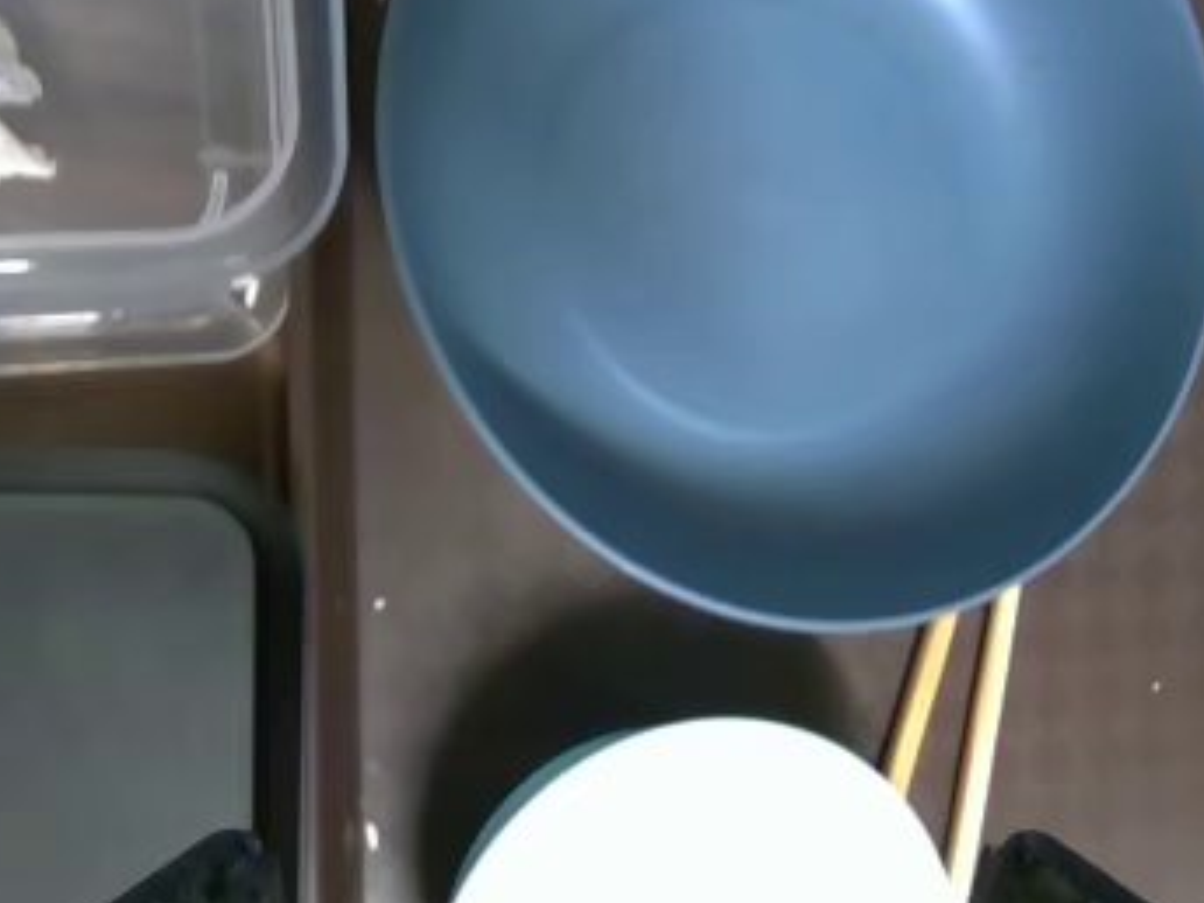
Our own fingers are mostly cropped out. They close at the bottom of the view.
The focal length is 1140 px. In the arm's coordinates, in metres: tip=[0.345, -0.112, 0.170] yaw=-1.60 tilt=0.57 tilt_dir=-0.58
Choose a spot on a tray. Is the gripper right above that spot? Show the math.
Tray: pixel (495, 652)
Going straight down, the gripper lands at: (375, 655)
Offset right in the image ≈ 0.029 m
Offset up in the image ≈ 0.001 m
Image right, in the arm's axes = (cos(yaw), sin(yaw)) = (cos(-1.60), sin(-1.60)) = (-0.029, -1.000)
Image up, in the arm's axes = (-sin(yaw), cos(yaw)) = (1.000, -0.029)
Move = offset right × image right + offset up × image up = 0.029 × (-0.029, -1.000) + 0.001 × (1.000, -0.029) = (0.000, -0.029) m
Goal = tip + move = (0.345, -0.112) + (0.000, -0.029) = (0.345, -0.141) m
Distance to move = √(0.000² + (-0.029)²) = 0.029 m
Lined up (within 0.02 m)? 0.029 ≥ 0.02, so no
